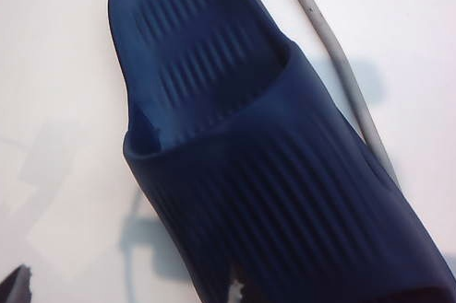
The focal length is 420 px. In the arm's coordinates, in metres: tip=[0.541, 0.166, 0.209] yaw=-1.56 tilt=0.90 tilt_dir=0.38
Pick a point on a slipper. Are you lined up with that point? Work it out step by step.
Slipper: at (279, 207)
Going straight down, the gripper lands at: (242, 251)
Error right in the picture ≈ 0.017 m
Error up in the picture ≈ 0.018 m
Picture right, in the arm's axes = (cos(yaw), sin(yaw)) = (cos(-1.56), sin(-1.56)) = (0.011, -1.000)
Picture up, in the arm's axes = (-sin(yaw), cos(yaw)) = (1.000, 0.011)
Move = error right × picture right + error up × picture up = 0.017 × (0.011, -1.000) + 0.018 × (1.000, 0.011) = (0.018, -0.017) m
New position = tip + move = (0.541, 0.166) + (0.018, -0.017) = (0.559, 0.149) m
Distance to move = √(0.018² + (-0.017)²) = 0.025 m
Lined up (within 0.02 m)? 0.025 ≥ 0.02, so no
